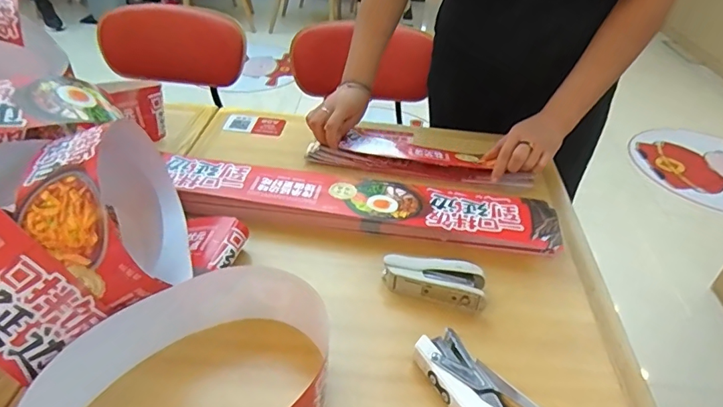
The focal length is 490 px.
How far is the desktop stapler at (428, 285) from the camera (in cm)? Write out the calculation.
Endpoints: (383, 263), (484, 286)
Real size ~ 12.1 cm
Size in pixels = sqrt((484 - 383)**2 + (286 - 263)**2) = 104 px
Distance = focal length * real size / size in pixels = 490 * 12.1 / 104 = 57.0 cm
